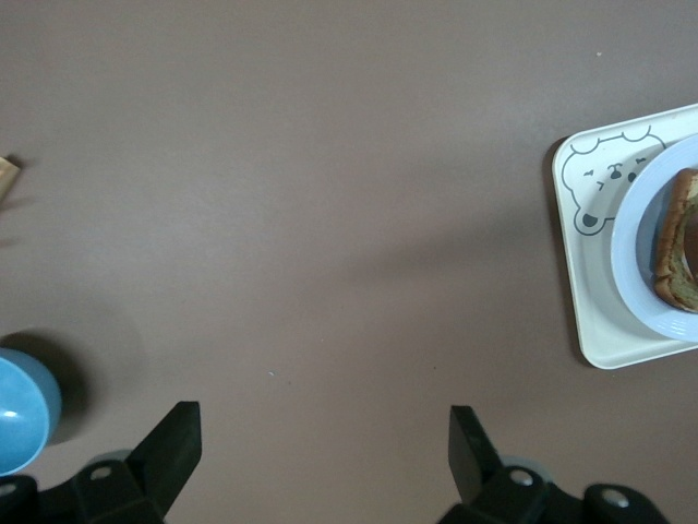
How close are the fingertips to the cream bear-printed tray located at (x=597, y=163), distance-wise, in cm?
43.1 centimetres

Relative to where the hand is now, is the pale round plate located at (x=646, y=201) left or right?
Right

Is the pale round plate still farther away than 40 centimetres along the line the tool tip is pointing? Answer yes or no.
No

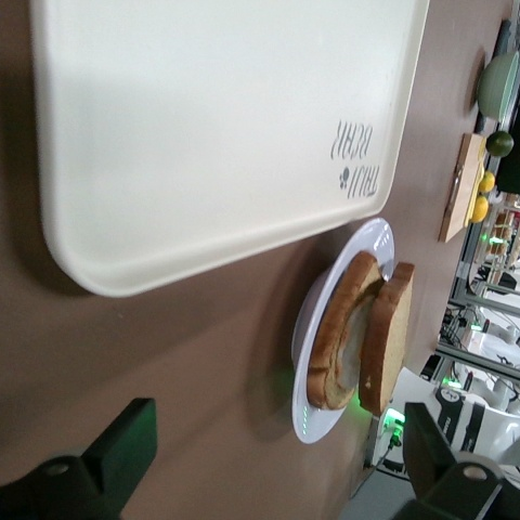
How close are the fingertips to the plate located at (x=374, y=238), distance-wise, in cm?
25.5 centimetres

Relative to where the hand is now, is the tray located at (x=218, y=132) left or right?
Left

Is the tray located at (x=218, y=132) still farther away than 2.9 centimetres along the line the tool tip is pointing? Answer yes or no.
Yes

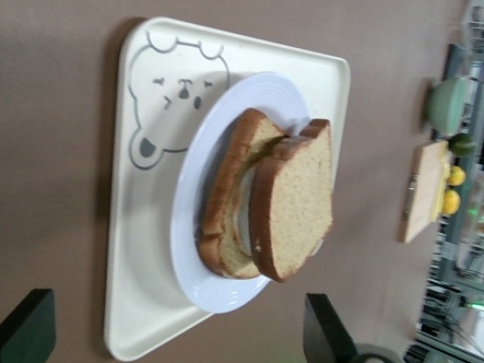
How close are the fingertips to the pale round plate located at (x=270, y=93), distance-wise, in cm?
25.1 centimetres

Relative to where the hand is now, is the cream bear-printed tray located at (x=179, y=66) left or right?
Left

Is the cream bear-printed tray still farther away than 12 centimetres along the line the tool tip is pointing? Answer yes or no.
Yes

